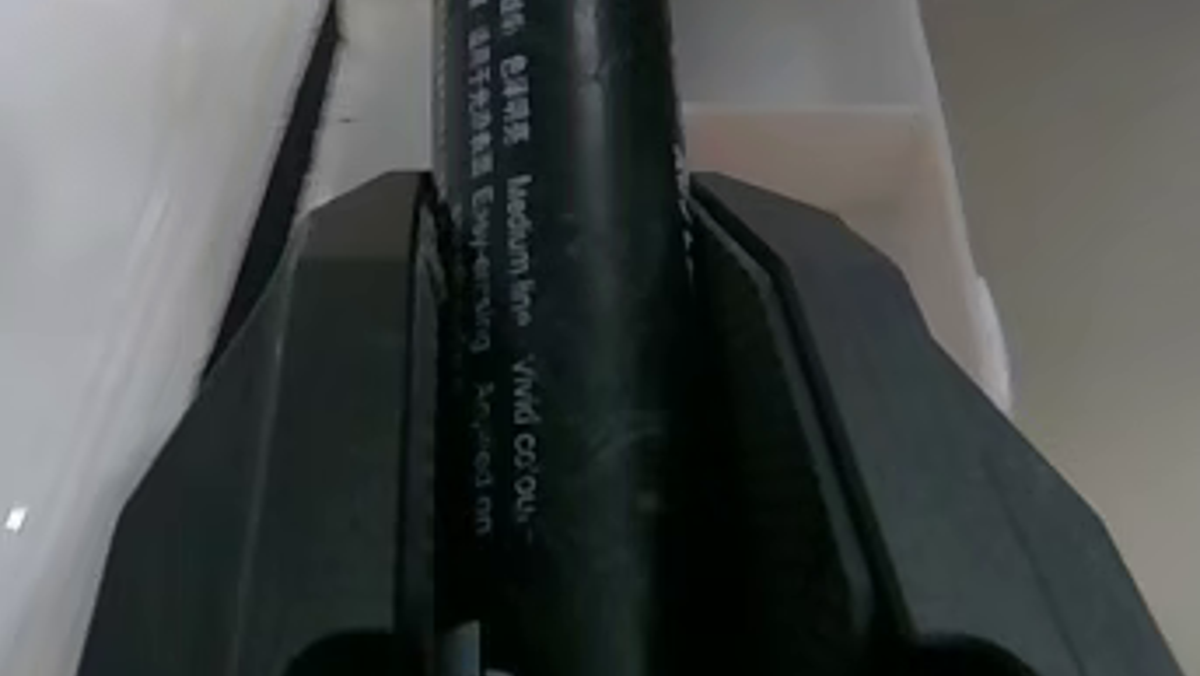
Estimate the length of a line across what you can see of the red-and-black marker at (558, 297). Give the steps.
True size ≈ 1.5 cm
Edge pixels: (449, 297), (690, 297)
Size in the image = 690 - 449 = 241 px
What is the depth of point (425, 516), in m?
0.062
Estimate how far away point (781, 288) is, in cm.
7.8
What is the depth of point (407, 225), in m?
0.087
